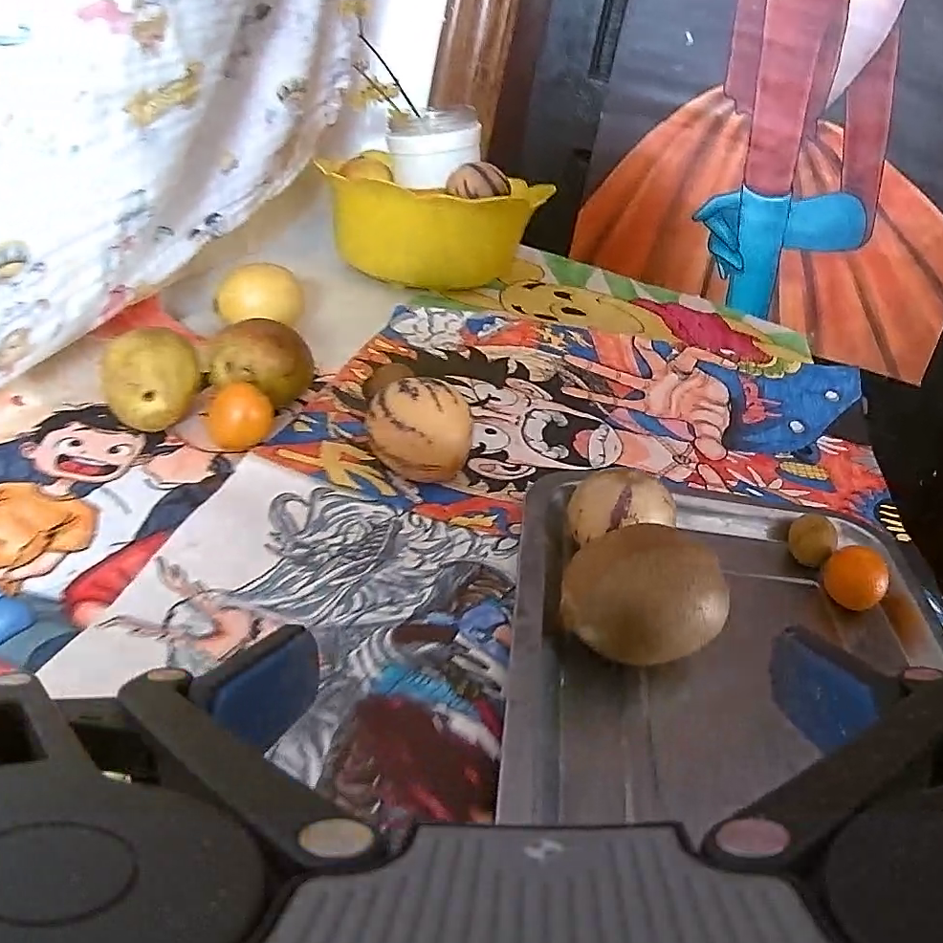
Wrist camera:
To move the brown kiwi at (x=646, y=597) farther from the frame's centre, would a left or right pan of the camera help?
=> Left.
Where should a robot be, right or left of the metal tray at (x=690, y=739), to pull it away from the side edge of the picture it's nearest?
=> Left.
